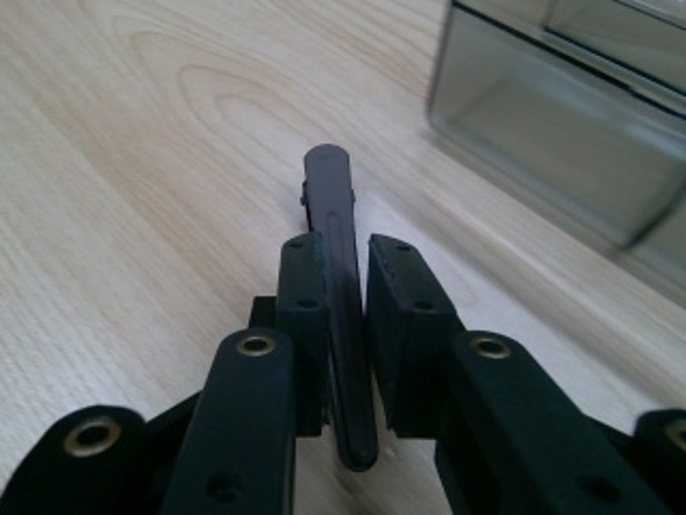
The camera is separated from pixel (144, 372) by 104 mm.
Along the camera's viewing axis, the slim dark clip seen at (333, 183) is 106 mm out.
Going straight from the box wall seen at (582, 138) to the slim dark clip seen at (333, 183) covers 54 mm.
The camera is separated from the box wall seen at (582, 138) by 103 mm.
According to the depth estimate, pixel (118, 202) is 129 mm from the camera.
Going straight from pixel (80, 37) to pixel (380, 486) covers 183 mm.
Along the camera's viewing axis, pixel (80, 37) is 168 mm out.
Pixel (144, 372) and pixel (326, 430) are 47 mm apart.
